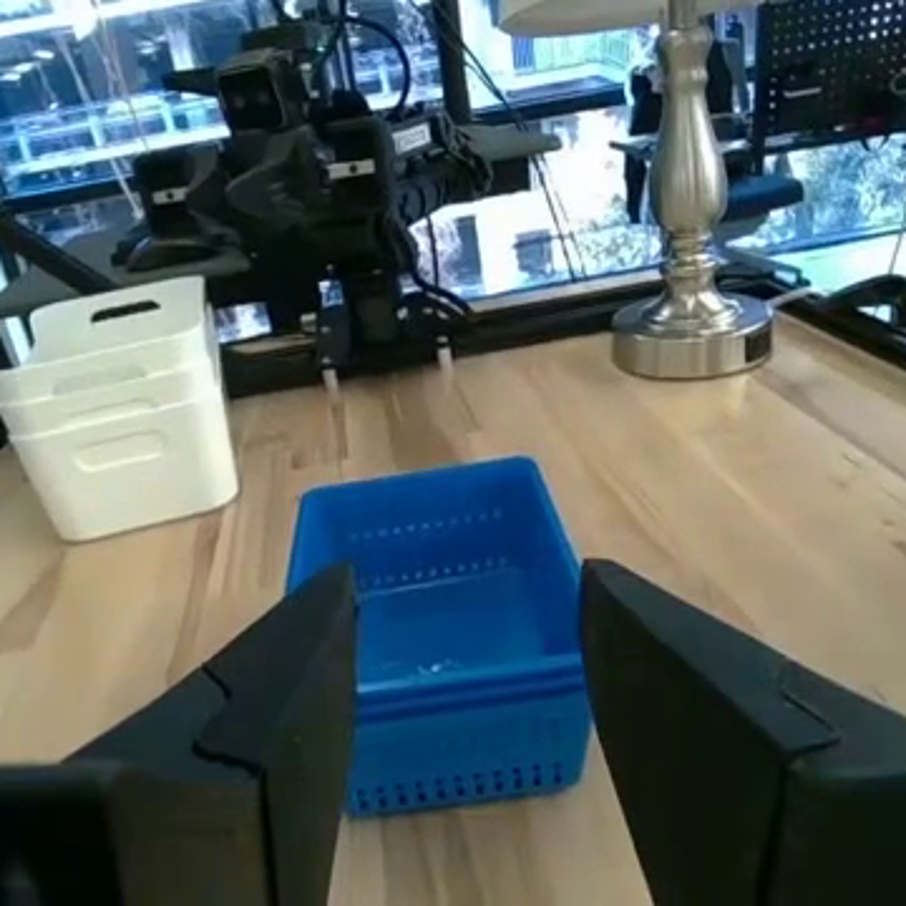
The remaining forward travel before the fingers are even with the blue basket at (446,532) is 27.1 centimetres.
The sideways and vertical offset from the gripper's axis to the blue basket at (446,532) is 1.4 centimetres right and 12.2 centimetres down.
